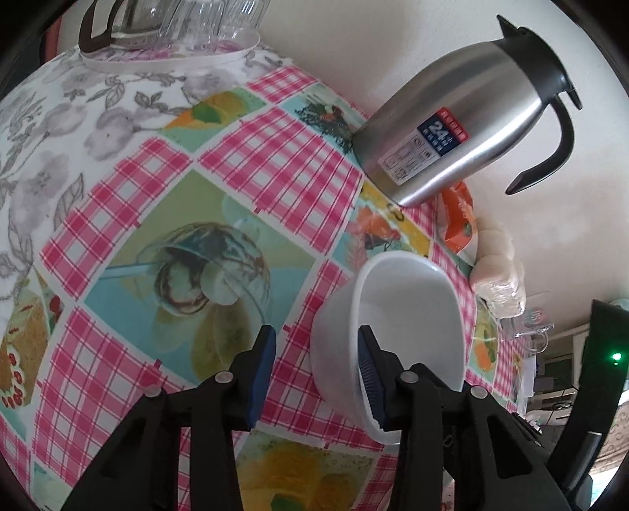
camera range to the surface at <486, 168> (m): 0.311
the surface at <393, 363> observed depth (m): 0.082
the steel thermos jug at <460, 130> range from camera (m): 0.160
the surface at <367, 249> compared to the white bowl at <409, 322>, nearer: white bowl at <409, 322>
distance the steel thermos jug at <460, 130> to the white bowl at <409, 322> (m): 0.174
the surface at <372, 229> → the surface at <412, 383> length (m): 0.170
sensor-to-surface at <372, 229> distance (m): 0.220
